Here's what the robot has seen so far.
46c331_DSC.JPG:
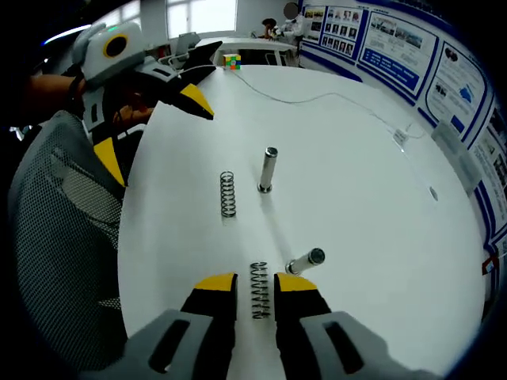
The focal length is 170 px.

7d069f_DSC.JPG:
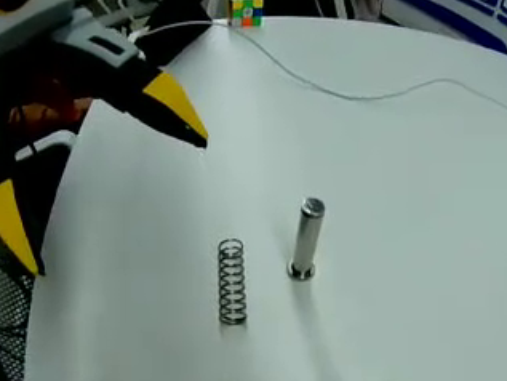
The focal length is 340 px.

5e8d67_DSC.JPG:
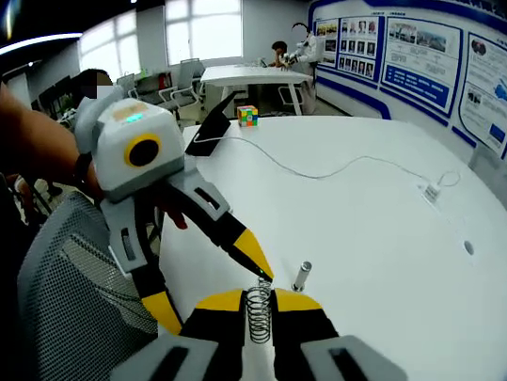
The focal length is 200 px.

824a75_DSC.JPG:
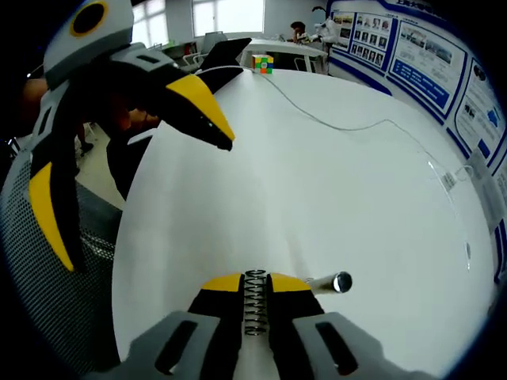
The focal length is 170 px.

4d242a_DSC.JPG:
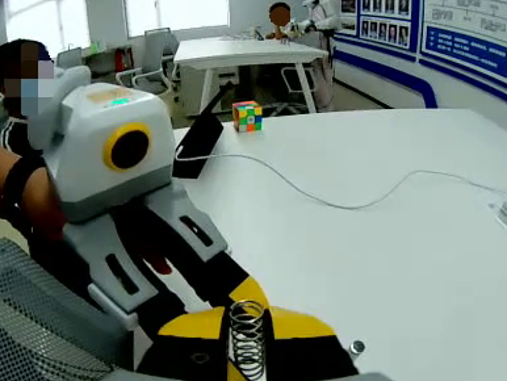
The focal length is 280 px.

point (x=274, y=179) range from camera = 46.8 centimetres
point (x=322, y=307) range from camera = 26.8 centimetres
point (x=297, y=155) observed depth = 53.3 centimetres
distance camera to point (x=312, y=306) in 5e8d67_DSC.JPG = 7.6 centimetres
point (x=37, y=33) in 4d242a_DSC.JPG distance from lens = 290.1 centimetres
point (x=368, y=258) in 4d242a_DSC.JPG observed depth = 31.8 centimetres
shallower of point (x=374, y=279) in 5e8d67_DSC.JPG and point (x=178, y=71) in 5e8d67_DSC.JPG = point (x=374, y=279) in 5e8d67_DSC.JPG
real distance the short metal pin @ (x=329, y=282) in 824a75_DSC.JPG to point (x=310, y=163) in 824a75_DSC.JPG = 14.7 centimetres
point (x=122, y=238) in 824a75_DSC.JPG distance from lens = 13.0 centimetres
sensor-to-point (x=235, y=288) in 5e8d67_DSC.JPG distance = 23.1 centimetres
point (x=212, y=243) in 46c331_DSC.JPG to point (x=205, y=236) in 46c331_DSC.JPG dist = 1.0 centimetres
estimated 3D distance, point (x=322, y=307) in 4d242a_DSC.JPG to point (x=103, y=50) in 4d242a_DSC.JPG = 435.7 centimetres
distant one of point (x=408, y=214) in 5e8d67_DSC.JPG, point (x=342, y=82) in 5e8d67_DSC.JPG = point (x=342, y=82) in 5e8d67_DSC.JPG
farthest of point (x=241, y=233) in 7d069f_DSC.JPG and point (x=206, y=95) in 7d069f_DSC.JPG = point (x=206, y=95) in 7d069f_DSC.JPG
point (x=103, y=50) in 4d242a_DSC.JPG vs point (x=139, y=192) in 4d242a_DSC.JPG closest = point (x=139, y=192) in 4d242a_DSC.JPG
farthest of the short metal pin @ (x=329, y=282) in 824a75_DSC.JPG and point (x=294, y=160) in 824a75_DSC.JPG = point (x=294, y=160) in 824a75_DSC.JPG
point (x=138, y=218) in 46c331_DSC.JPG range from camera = 15.9 centimetres
